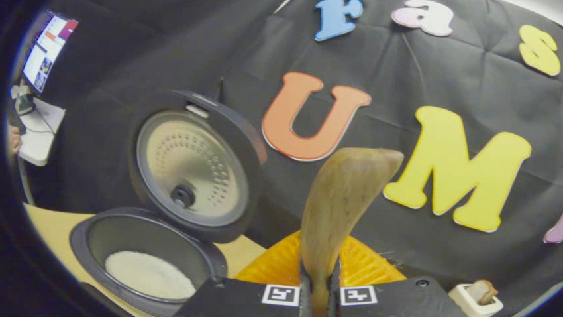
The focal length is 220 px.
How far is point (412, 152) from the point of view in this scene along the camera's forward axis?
491mm

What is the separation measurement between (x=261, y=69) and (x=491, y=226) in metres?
0.975

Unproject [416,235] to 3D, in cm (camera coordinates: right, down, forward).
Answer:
(32.9, 22.8, 44.1)

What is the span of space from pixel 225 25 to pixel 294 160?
27.93 inches

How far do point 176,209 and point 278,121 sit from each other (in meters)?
0.491

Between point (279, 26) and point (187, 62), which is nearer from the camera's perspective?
point (187, 62)

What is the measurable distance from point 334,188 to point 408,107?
1.894 ft

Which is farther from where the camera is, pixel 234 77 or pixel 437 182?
pixel 234 77

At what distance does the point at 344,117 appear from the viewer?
0.610 meters

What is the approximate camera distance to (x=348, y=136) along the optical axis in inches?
23.36

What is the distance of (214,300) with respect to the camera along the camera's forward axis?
2.51 inches

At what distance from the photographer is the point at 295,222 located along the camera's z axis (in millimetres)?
620

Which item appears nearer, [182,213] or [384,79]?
[182,213]

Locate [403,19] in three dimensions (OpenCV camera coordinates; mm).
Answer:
(441, -609, 579)

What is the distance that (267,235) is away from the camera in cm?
67.1

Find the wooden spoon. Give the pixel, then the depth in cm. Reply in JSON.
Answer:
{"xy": [342, 202], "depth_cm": 7.9}

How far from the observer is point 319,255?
8.7cm

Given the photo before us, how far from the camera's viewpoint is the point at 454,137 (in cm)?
43.1
